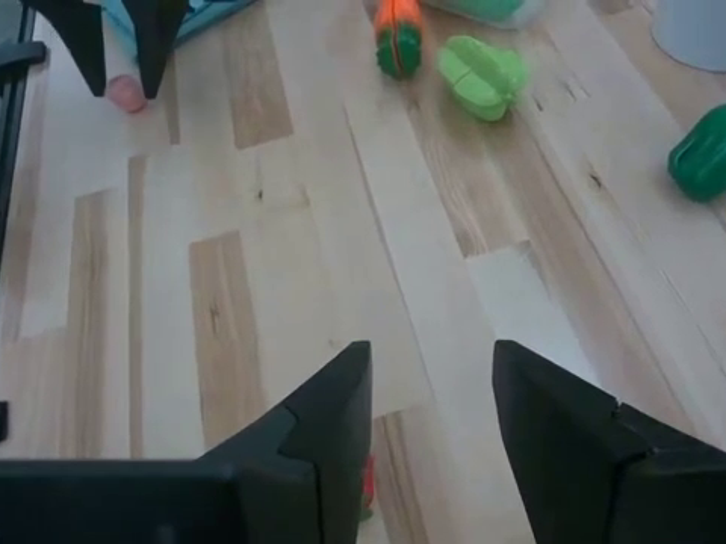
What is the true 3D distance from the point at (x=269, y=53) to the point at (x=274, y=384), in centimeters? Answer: About 29.4 cm.
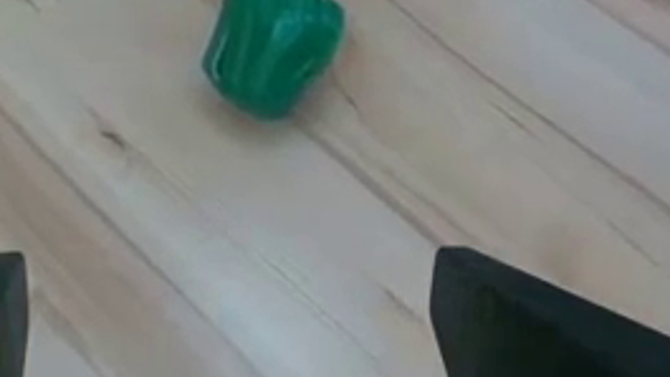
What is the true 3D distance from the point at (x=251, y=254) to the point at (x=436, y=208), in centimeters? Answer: About 7.0 cm.
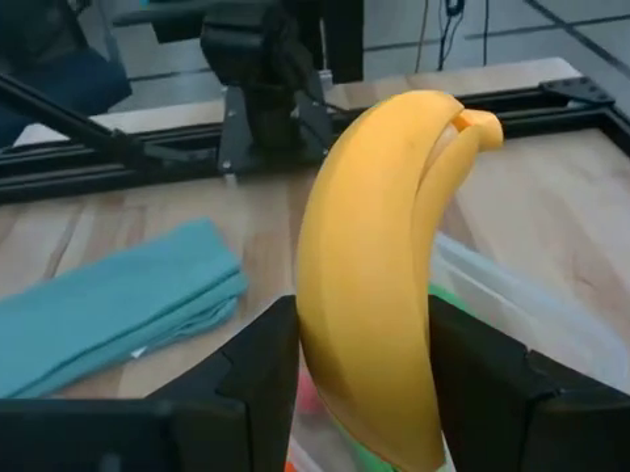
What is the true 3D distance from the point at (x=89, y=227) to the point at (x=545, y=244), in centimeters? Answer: About 43.8 cm.
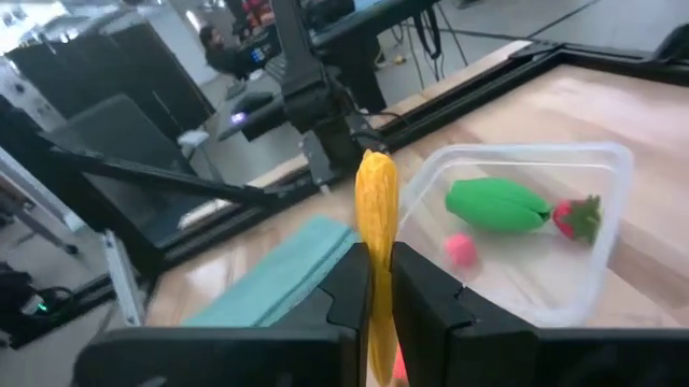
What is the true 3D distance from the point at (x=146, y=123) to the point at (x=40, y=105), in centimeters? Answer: About 234.9 cm.
